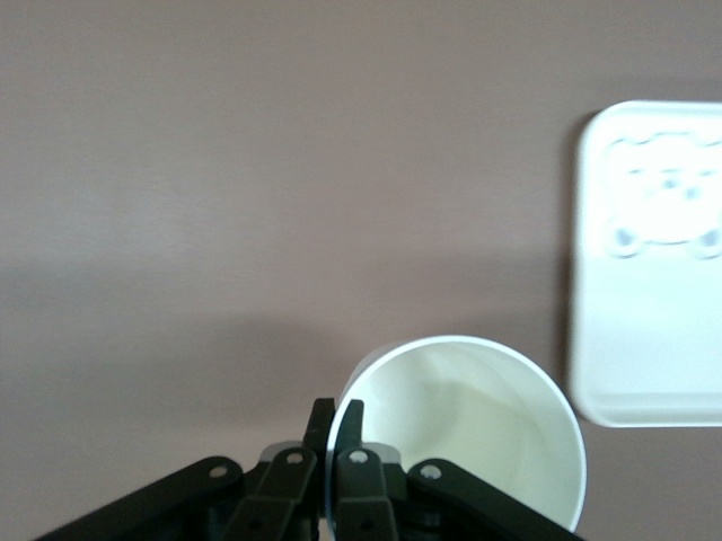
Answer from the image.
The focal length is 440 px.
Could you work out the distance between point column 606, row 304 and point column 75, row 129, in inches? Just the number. 14.8
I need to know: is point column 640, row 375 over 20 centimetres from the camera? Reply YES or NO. YES.
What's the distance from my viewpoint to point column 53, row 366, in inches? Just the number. 11.4
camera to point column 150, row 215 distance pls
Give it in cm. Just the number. 28.9
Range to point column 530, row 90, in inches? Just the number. 11.7
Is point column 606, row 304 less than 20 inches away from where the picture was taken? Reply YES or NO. YES.
